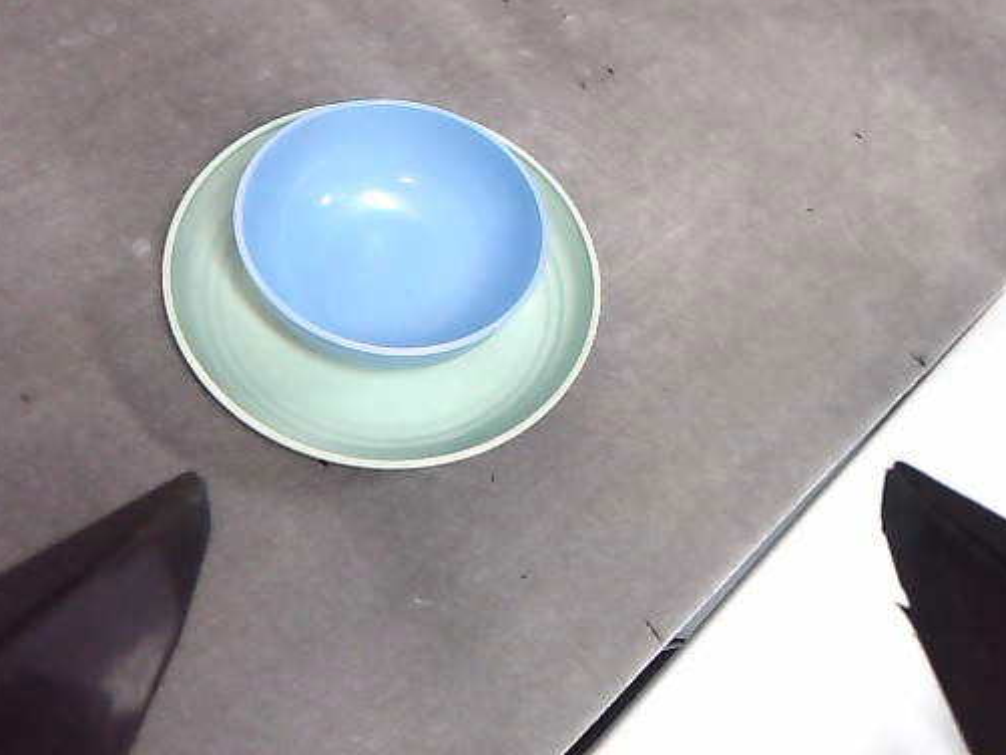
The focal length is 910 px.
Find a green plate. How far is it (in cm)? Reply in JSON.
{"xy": [358, 414], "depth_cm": 40.1}
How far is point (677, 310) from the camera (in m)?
0.483
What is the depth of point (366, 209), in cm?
45.3
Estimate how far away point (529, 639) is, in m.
0.376
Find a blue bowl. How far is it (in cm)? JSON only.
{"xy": [388, 217], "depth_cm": 45.6}
